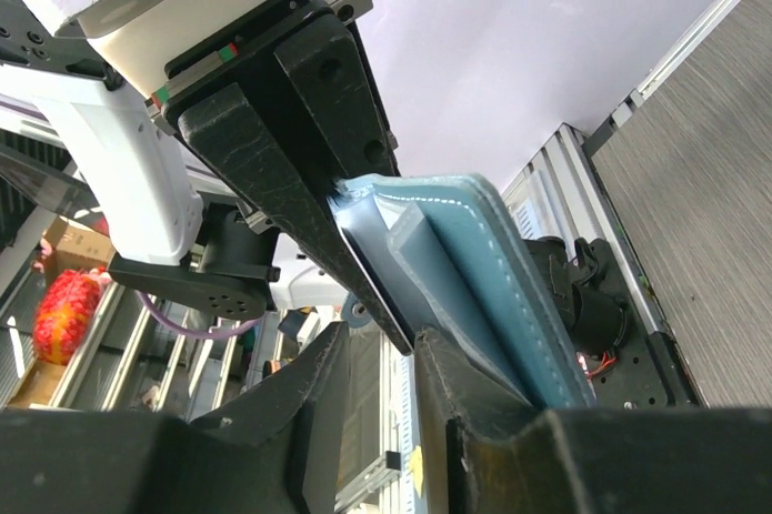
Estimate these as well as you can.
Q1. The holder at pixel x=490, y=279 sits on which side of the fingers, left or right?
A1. Right

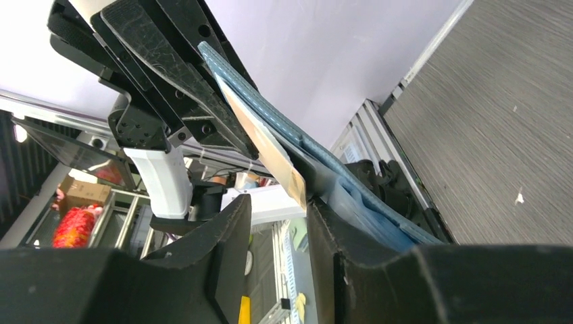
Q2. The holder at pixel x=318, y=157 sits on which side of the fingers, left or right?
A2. Right

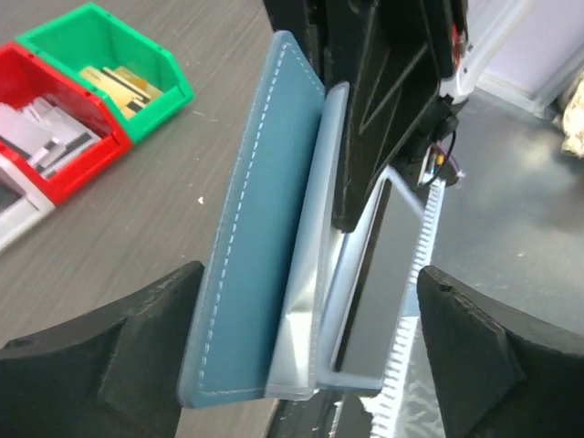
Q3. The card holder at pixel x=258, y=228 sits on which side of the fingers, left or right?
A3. Left

